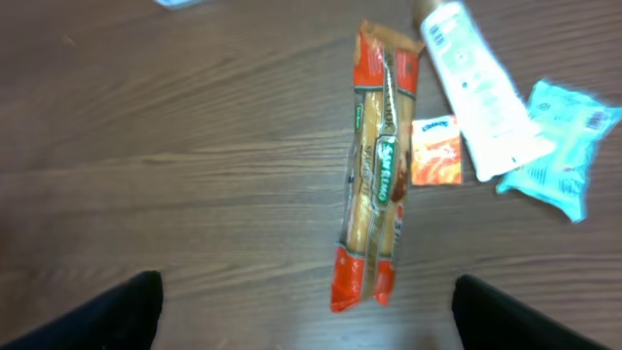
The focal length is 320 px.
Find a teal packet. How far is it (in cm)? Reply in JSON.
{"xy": [575, 120], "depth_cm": 32.7}
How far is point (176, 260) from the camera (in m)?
0.453
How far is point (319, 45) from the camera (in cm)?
41.8
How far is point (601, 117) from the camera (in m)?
0.323
